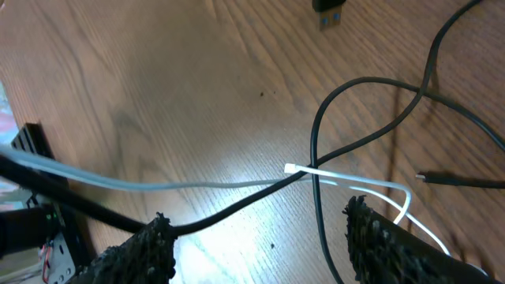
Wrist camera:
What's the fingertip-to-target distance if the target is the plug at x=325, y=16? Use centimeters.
26.3 cm.

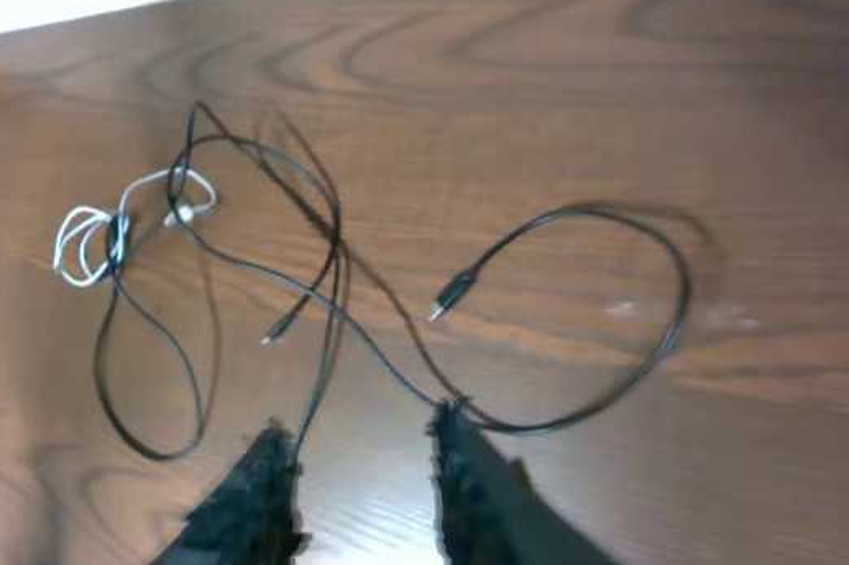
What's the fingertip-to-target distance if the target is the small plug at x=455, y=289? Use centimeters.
33.1 cm.

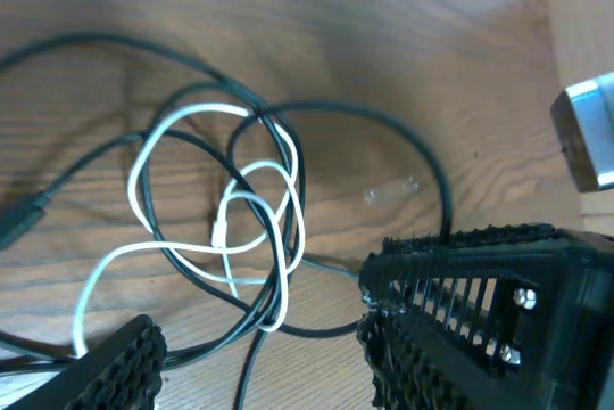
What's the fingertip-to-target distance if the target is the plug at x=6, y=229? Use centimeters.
16.1 cm.

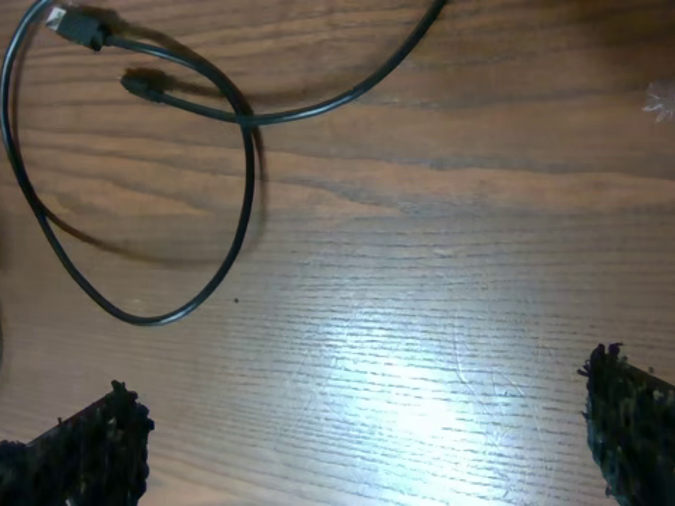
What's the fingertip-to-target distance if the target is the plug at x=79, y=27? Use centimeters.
24.3 cm.

